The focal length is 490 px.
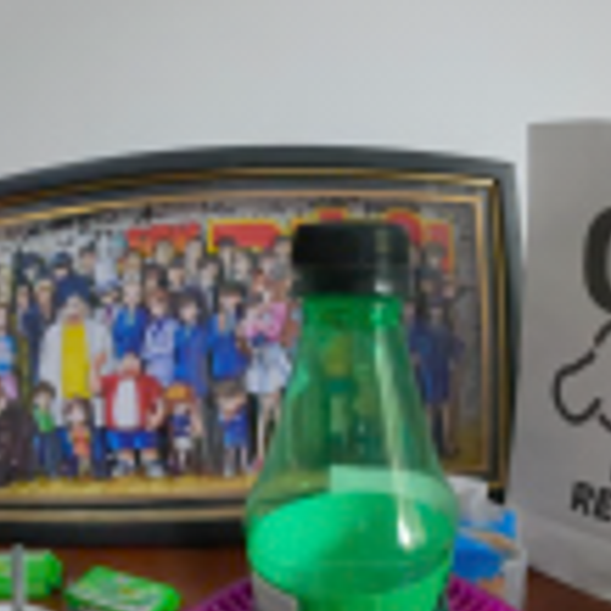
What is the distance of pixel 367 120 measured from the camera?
501mm

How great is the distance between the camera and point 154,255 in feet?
1.417

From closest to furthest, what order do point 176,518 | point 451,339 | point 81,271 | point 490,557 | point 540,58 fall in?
point 490,557 → point 176,518 → point 81,271 → point 451,339 → point 540,58

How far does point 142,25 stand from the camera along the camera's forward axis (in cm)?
46.4

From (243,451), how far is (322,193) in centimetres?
24.3

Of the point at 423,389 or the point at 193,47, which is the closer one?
the point at 423,389

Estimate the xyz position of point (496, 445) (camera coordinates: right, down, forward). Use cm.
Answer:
(18.6, 13.4, 44.1)

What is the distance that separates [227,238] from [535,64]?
443mm

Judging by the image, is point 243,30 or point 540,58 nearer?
point 243,30

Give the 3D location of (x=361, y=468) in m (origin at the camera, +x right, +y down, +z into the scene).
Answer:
(0.012, 0.034, 0.099)

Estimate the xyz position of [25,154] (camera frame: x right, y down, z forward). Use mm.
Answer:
(-308, -179, 454)

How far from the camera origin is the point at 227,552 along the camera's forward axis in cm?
38.6

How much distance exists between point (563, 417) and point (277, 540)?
29.0cm

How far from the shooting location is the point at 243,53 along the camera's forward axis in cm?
48.1

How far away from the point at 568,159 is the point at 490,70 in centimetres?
27.8

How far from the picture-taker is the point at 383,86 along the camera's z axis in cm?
50.2

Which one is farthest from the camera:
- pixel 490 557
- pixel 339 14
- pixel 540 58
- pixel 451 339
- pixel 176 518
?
pixel 540 58

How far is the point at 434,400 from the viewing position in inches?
17.46

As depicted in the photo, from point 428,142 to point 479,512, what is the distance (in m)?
0.394

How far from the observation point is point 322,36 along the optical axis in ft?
1.609

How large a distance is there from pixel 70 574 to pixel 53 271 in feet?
0.893

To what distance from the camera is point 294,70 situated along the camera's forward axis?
1.603 ft

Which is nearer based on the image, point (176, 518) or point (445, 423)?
point (176, 518)
